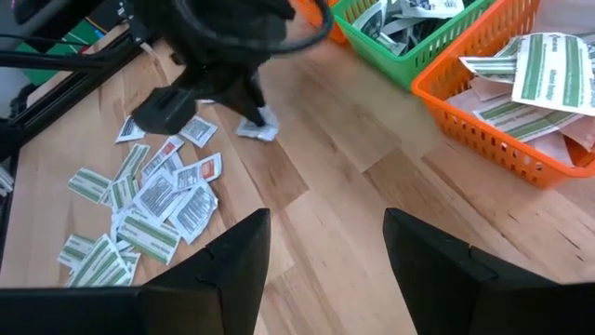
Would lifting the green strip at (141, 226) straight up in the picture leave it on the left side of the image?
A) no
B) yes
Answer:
B
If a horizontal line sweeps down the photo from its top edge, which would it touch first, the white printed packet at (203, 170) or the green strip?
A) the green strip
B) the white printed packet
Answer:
B
